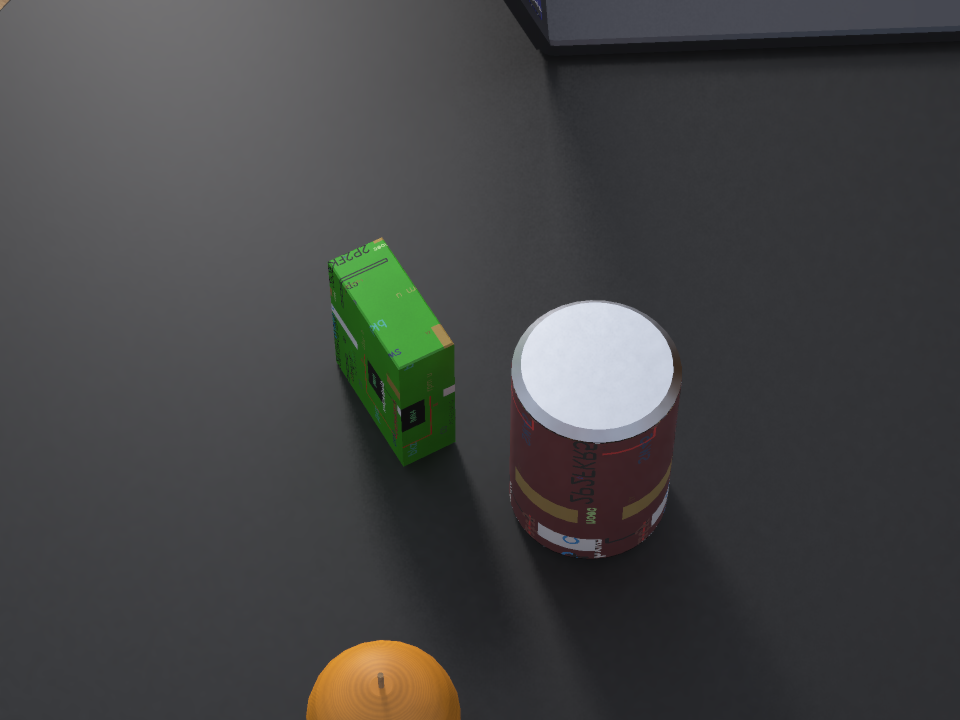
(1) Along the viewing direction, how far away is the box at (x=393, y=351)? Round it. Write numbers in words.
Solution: One hundred eleven centimetres
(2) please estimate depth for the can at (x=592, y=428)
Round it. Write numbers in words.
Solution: One hundred six centimetres
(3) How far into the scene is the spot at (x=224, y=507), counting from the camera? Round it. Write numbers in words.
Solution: One hundred seventeen centimetres
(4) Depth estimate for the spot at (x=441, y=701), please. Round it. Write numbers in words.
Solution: One hundred five centimetres
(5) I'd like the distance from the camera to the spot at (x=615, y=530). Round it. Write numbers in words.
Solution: One hundred thirteen centimetres
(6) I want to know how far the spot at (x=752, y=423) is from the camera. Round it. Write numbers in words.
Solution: One hundred nineteen centimetres
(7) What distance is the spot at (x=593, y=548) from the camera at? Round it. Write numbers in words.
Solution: One hundred fourteen centimetres
